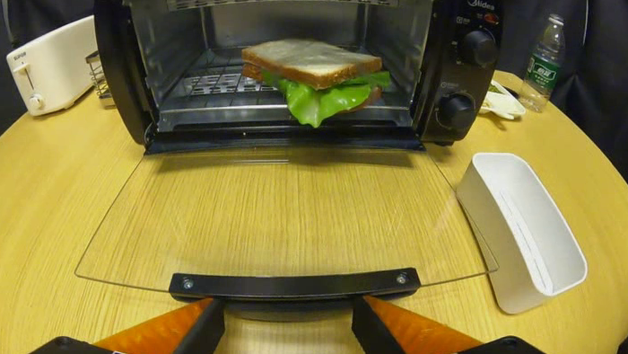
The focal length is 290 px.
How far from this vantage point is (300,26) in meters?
0.354

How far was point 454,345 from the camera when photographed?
0.082 meters

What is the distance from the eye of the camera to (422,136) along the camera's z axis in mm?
252

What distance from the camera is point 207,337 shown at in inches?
4.17

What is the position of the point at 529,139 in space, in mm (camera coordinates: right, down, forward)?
(298, -57, 309)

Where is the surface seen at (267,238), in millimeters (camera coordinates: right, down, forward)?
(-32, 49, 196)

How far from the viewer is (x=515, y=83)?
46.4 centimetres

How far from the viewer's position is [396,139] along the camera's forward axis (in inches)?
10.01

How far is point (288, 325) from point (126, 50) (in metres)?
0.256

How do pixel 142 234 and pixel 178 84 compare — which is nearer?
pixel 142 234

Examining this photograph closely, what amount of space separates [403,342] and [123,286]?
0.593 ft

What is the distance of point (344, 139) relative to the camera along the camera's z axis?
25.3 centimetres

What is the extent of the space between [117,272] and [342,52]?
289 mm

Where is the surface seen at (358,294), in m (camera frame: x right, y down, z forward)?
(0.025, 0.073, 0.145)

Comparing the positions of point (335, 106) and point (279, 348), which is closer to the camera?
point (279, 348)

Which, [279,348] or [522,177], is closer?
[279,348]

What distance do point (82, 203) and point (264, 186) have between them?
0.180 meters

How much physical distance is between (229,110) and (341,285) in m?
0.203

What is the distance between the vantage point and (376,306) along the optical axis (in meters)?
0.129

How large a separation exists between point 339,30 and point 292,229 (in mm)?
325

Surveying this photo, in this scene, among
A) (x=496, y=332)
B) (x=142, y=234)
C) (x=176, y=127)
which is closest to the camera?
(x=496, y=332)

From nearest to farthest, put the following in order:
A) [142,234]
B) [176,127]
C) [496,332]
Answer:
[496,332] → [142,234] → [176,127]

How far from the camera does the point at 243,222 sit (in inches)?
8.08
